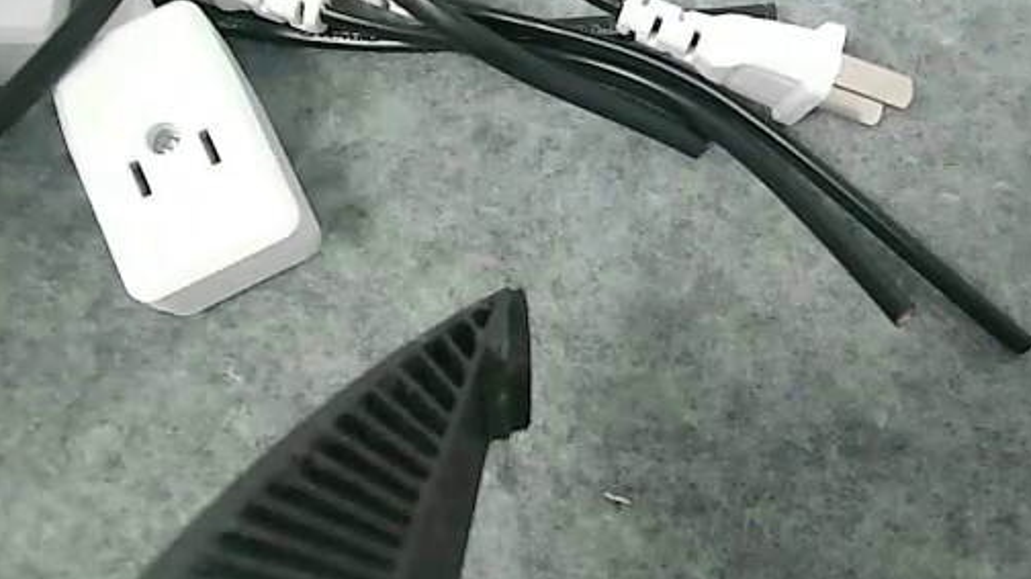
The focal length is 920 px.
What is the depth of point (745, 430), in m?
0.16
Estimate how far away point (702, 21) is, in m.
0.17
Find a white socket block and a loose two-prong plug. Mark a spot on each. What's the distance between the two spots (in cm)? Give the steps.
White socket block: at (183, 160), depth ≈ 15.3 cm
Loose two-prong plug: at (770, 62), depth ≈ 16.6 cm
Gap in the image plane ≈ 10.1 cm
Depth gap = 16.6 - 15.3 = 1.3 cm
Distance = sqrt(gap in the image plane^2 + depth gap^2) = sqrt(10.1^2 + 1.3^2) = 10.2 cm
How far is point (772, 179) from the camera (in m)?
0.17
